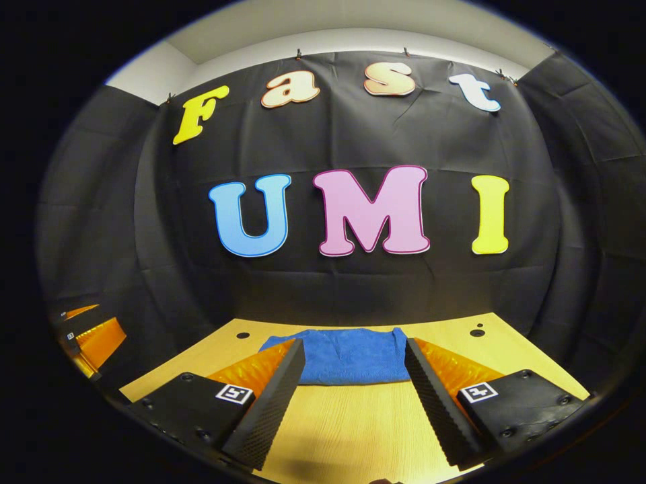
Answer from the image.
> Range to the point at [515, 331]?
47.7 centimetres
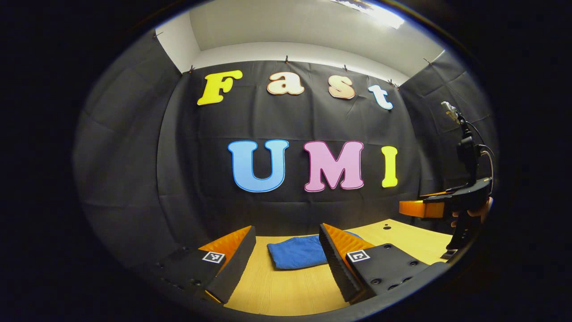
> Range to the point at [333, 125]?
72.5 centimetres
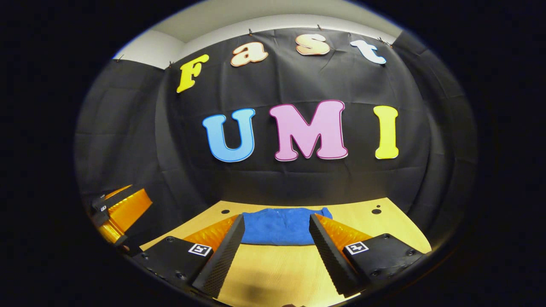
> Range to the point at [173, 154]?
81.4 centimetres
